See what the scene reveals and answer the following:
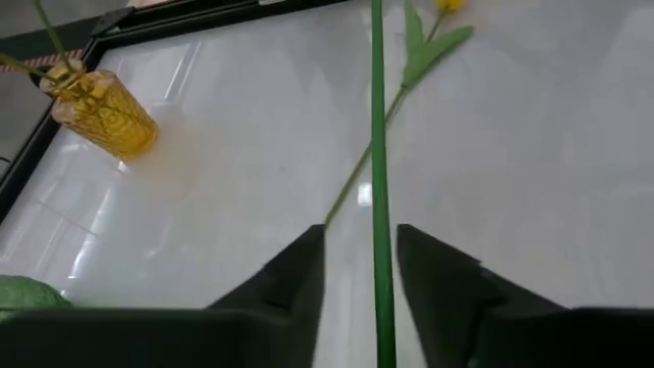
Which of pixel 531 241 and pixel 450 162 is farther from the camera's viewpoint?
pixel 450 162

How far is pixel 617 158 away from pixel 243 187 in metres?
0.311

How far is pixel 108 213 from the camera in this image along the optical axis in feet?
1.162

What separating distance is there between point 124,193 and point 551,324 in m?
0.412

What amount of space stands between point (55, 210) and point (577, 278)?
50.7 centimetres

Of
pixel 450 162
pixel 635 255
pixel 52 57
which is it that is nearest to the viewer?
pixel 635 255

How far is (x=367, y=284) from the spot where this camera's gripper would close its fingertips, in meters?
0.148

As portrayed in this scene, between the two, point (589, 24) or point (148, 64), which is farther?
point (148, 64)

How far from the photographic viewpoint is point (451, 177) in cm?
27.4

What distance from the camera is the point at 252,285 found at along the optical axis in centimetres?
6.6

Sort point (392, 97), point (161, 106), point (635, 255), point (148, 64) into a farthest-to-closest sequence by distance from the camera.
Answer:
1. point (148, 64)
2. point (161, 106)
3. point (392, 97)
4. point (635, 255)

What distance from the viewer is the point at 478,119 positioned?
0.970ft

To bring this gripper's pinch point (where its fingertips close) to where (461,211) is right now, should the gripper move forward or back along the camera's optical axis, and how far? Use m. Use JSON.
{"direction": "forward", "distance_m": 0.147}

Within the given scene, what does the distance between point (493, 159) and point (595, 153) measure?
0.072 m

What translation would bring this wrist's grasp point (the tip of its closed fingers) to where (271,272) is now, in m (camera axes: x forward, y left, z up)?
(-0.037, 0.023, 0.000)

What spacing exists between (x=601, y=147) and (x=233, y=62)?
0.408m

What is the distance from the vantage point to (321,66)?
388 mm

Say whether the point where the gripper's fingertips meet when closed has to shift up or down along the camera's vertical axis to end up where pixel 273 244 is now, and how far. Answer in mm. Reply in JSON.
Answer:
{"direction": "down", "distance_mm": 30}

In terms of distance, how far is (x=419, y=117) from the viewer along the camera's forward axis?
0.314m

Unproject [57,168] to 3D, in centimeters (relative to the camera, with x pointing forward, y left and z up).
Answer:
(41.7, 34.6, 2.4)

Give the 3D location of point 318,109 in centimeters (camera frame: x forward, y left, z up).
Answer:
(35.3, 1.2, 8.2)

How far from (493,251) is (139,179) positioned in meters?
0.361

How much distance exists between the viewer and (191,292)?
0.280m

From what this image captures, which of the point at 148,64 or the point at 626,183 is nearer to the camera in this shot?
the point at 626,183

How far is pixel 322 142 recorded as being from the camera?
0.329m

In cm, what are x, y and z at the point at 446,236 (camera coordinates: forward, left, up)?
(24.9, -8.8, -3.7)

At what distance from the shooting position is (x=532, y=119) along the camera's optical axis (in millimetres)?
281
